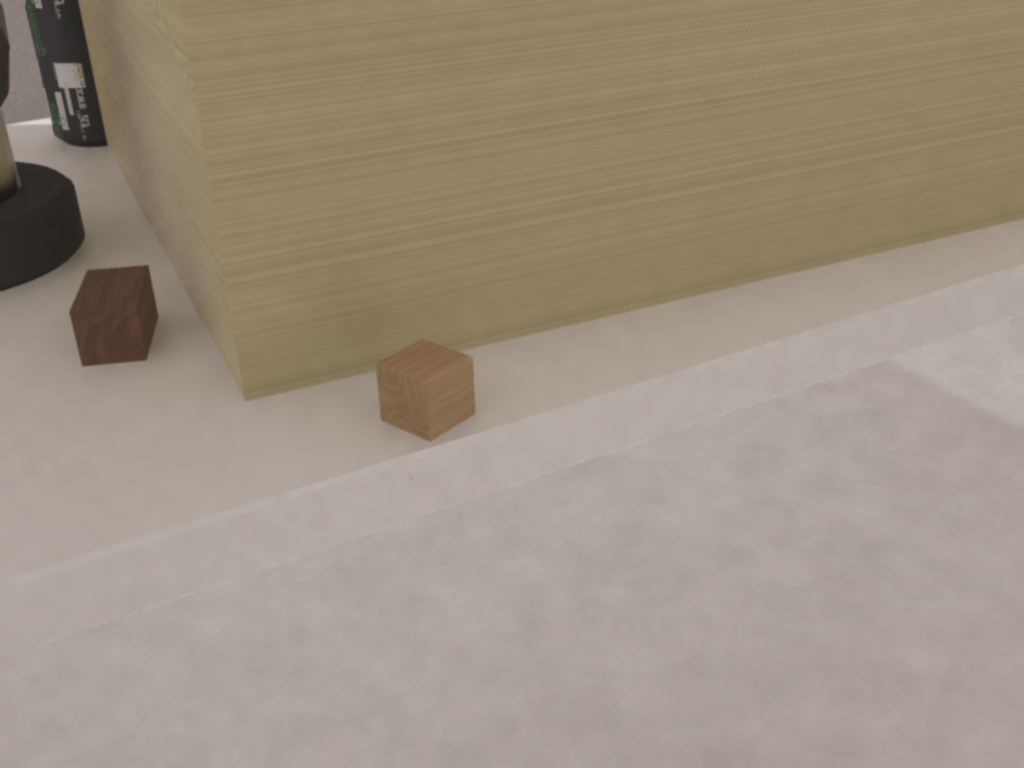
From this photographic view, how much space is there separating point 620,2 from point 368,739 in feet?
2.835

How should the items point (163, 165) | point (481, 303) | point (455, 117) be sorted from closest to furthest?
point (455, 117), point (481, 303), point (163, 165)

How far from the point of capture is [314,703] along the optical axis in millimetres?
1175

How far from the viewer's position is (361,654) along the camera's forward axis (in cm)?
123.8

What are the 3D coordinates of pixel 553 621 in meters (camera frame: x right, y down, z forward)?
(0.047, 0.270, 1.278)

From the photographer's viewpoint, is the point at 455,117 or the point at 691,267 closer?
the point at 455,117

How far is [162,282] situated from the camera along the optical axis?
22.72 inches

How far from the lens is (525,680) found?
1197 mm

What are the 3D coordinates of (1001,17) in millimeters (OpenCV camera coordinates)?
(241, -180, 554)

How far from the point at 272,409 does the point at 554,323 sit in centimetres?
13.6

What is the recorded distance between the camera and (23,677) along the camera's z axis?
1.220m

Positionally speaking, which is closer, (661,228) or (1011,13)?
(661,228)

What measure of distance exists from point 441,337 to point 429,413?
73 mm

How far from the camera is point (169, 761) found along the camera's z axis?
1111 millimetres

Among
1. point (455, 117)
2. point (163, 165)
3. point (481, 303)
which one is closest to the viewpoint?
point (455, 117)

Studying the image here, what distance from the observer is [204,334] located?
52.3 cm

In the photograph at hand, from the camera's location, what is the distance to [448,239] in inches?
18.67

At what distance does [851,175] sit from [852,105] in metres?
0.036

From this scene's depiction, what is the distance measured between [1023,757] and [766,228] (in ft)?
2.589

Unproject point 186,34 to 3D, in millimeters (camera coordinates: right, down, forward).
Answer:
(-114, -123, 394)

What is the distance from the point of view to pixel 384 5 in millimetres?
420

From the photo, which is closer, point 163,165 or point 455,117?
point 455,117
